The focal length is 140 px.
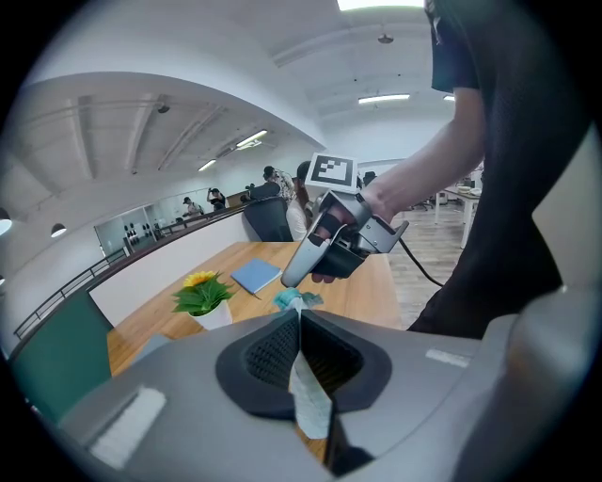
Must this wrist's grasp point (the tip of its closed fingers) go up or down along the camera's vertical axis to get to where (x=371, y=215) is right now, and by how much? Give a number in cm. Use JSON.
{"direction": "up", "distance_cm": 8.3}

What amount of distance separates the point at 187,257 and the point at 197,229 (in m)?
0.181

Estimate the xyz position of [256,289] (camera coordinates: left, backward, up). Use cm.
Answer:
(16.1, -48.5, -18.2)

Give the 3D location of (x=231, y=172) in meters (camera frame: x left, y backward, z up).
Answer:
(2.733, -5.021, 2.631)

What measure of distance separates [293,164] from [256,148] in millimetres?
1578

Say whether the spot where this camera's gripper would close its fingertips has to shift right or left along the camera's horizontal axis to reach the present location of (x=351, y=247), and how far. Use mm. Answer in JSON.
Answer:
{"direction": "right", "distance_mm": 66}

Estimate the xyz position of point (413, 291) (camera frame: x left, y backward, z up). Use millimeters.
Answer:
(-1136, -1171, -529)

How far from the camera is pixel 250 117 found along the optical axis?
3.025 metres

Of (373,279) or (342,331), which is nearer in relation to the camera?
(342,331)

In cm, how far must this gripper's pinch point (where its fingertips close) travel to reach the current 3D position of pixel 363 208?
12.0

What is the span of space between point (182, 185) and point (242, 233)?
17.678 feet

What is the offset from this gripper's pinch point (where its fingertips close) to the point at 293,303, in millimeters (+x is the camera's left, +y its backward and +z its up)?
(14, -5, -2)

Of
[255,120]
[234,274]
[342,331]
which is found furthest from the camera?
[255,120]

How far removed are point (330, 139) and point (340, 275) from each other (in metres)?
4.809

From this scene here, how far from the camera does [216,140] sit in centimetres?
365.0

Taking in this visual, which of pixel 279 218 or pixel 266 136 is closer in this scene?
pixel 279 218

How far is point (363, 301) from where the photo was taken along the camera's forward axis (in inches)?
13.84

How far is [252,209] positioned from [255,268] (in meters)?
0.684

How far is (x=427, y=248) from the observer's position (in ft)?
5.758

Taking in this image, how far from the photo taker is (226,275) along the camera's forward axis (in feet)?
2.027

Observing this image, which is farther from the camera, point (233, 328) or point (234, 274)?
point (234, 274)

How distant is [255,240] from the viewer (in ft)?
4.019

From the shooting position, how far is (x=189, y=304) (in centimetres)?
26.9

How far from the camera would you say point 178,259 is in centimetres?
65.0

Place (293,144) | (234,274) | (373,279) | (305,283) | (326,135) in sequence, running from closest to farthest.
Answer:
(373,279) < (305,283) < (234,274) < (326,135) < (293,144)

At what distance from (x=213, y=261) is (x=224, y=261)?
0.326 feet

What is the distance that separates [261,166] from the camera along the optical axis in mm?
4772
